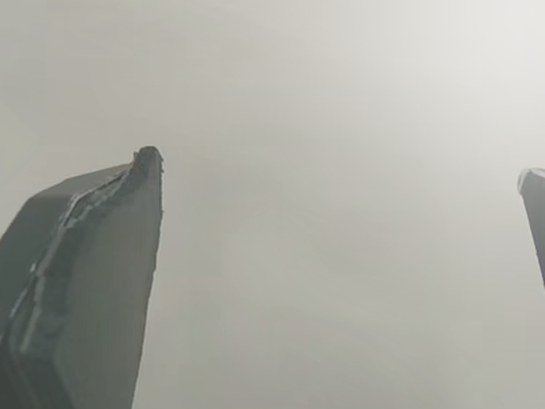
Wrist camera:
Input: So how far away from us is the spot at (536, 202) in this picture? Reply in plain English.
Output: The image puts the spot at (536, 202) at a depth of 9.1 cm.
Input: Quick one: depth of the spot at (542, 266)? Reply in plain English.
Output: From the viewpoint of this photo, the spot at (542, 266) is 8.9 cm away.
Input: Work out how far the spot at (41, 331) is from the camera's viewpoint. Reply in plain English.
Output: In camera coordinates, the spot at (41, 331) has a depth of 5.7 cm.
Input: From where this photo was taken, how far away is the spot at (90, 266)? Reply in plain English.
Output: Looking through the camera, the spot at (90, 266) is about 6.5 cm away.
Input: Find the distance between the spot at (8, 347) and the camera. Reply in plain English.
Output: The range from the camera to the spot at (8, 347) is 5.5 cm.
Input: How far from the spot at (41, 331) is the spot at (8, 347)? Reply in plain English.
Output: Straight-line distance, the spot at (8, 347) to the spot at (41, 331): 0.3 cm.
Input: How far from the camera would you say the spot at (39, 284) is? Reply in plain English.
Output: The distance from the camera to the spot at (39, 284) is 6.0 cm.
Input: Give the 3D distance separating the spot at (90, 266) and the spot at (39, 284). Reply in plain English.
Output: The spot at (90, 266) and the spot at (39, 284) sit about 0.7 cm from each other.
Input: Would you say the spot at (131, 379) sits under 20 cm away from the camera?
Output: Yes
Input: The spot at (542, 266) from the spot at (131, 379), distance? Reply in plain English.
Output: The spot at (131, 379) lies at a distance from the spot at (542, 266) of about 7.0 cm.
